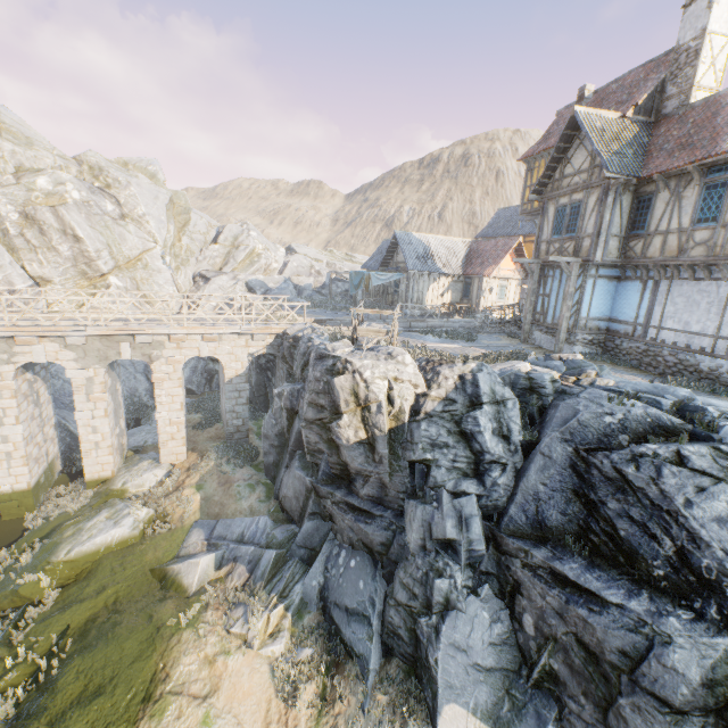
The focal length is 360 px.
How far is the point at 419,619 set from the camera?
947cm

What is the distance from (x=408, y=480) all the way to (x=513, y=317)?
1365 centimetres

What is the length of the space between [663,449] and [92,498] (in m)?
20.4

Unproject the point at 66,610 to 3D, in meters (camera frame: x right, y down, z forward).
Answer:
(-8.90, 7.37, 10.89)

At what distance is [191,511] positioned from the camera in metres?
14.6

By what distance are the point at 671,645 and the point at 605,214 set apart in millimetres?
13733

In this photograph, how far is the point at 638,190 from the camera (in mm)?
13922

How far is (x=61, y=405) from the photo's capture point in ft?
72.1

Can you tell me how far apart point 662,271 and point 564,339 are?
409cm

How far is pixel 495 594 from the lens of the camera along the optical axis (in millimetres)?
9328

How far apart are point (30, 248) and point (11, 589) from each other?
2385cm

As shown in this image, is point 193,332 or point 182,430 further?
point 182,430

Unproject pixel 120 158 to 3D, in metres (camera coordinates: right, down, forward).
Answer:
(-22.75, -19.14, 33.94)

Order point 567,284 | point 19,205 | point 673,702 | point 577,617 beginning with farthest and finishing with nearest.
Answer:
point 19,205 → point 567,284 → point 577,617 → point 673,702

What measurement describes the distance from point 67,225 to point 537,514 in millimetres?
34221

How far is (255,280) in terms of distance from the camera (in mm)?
34594

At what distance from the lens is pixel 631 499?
8.18 meters

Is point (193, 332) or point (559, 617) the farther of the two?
point (193, 332)

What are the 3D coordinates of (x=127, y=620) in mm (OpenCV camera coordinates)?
(-6758, 7344, 10422)

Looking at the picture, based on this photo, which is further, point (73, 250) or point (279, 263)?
point (279, 263)

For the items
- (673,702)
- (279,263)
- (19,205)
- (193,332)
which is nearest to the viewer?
(673,702)

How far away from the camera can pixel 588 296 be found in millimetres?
15461

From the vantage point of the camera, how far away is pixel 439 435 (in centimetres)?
1038
